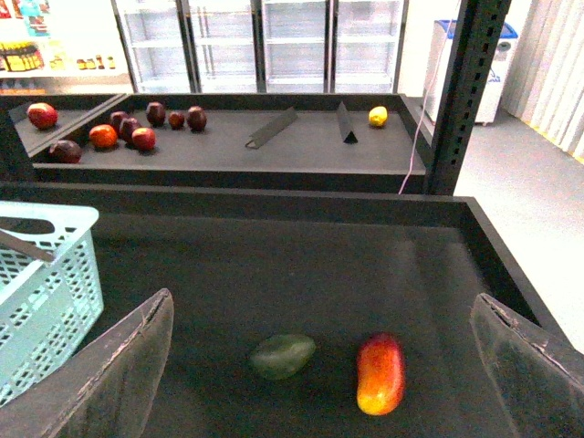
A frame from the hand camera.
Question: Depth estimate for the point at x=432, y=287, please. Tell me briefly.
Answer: Depth: 26.5 in.

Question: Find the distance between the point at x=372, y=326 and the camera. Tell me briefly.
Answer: Estimated at 23.0 in.

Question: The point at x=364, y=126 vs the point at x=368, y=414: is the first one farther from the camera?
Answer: Yep

